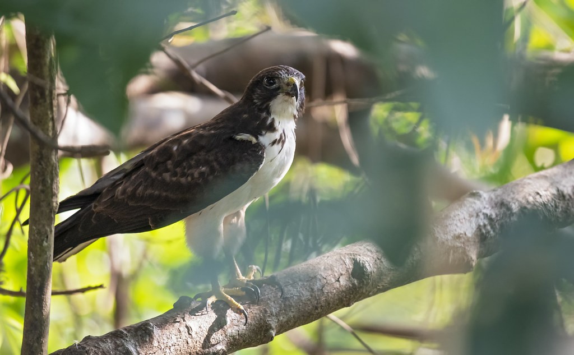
**Question:** Is the spot at pixel x=43, y=276 nearer to the camera than the hawk, or the other way round?
**Answer:** The spot at pixel x=43, y=276.

**Question:** how far is the spot at pixel x=476, y=85 from the hawk at x=196, y=178 in real life
No need to be exact.
**Answer:** Somewhere around 624 mm.

**Question:** Give me the depth of the spot at pixel x=388, y=7. No need to be exact.
**Answer:** Roughly 521 mm.

**Question:** Please tell me the depth of the spot at pixel x=404, y=207 as seen from the camera. No need to be exact.
**Answer:** About 568 mm.

**Question:** Distance of the spot at pixel x=476, y=85 from the lens? No need to be exact.
**Answer:** Close to 520 mm.

